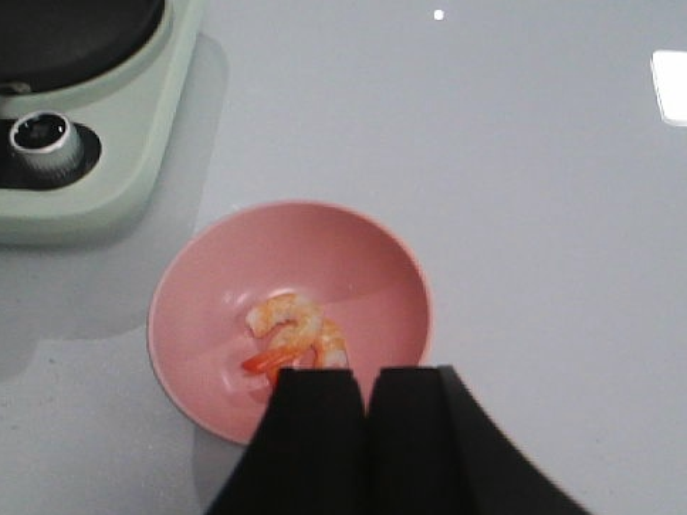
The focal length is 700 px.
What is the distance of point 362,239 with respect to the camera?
0.372m

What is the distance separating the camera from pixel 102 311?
0.403m

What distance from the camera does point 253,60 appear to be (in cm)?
52.3

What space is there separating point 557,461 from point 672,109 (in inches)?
11.02

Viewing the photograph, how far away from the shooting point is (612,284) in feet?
1.357

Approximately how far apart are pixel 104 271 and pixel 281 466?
355 millimetres

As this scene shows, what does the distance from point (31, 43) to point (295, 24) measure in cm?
19.7

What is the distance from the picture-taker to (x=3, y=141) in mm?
392

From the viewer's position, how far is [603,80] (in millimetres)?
511

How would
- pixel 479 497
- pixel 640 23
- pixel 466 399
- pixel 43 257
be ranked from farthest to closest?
1. pixel 640 23
2. pixel 43 257
3. pixel 466 399
4. pixel 479 497

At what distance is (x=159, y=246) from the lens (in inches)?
16.86

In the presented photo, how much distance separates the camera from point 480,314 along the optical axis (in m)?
0.403

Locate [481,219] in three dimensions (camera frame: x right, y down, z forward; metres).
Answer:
(0.088, -0.024, 0.440)

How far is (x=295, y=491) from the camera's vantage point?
8.5 centimetres

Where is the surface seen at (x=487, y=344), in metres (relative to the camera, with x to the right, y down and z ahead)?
(0.080, 0.048, 0.392)

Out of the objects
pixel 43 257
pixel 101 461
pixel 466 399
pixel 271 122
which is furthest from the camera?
pixel 271 122

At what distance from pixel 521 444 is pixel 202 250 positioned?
19.1cm

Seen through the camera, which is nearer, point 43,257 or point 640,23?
point 43,257

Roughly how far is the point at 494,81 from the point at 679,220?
0.162 metres

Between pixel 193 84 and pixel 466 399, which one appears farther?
pixel 193 84

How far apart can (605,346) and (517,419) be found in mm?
69

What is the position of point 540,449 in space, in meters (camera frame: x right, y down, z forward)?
(0.100, 0.097, 0.359)

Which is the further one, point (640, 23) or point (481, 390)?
point (640, 23)
